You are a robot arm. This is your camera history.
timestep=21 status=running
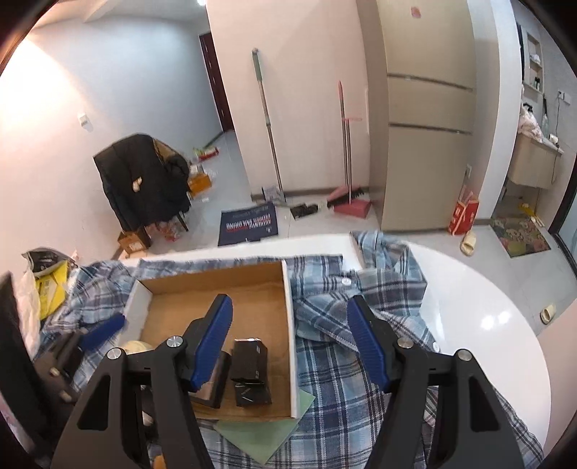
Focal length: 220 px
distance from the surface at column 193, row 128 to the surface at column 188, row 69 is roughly 3.6 feet
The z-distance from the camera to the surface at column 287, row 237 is 4.8 feet.
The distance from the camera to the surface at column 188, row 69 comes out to 8.1 feet.
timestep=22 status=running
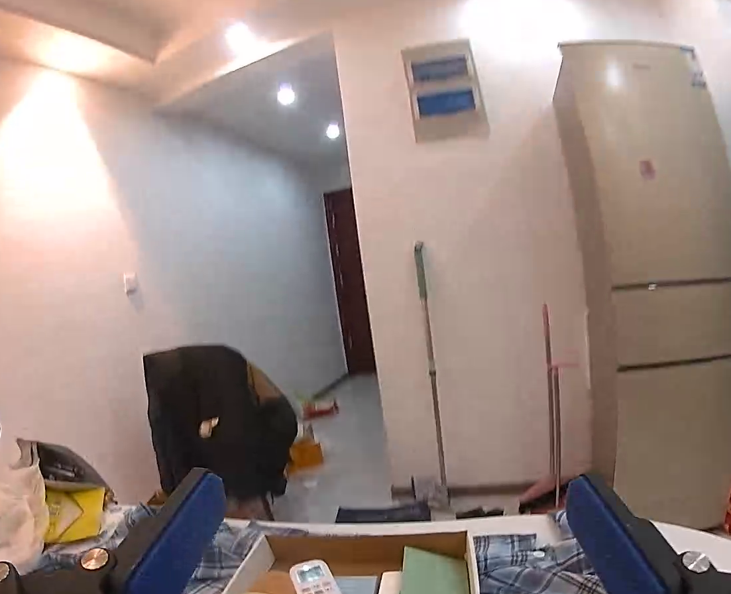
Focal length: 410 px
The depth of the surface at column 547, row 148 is 5.0 feet.
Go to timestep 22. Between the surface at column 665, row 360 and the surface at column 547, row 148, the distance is 3.3 feet.
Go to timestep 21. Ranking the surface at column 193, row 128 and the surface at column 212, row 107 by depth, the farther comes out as the surface at column 212, row 107.
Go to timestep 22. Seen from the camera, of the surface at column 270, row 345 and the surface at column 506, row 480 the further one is the surface at column 270, row 345.
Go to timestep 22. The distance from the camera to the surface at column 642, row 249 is 3.3 feet.
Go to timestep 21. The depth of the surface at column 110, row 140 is 4.7 feet.
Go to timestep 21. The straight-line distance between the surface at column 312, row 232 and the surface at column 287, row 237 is 0.5 feet.
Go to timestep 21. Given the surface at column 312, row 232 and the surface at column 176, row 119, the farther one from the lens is the surface at column 176, row 119.
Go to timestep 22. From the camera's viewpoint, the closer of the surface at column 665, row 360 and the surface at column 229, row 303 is the surface at column 665, row 360.
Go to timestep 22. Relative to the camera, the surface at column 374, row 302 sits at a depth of 6.0 feet.
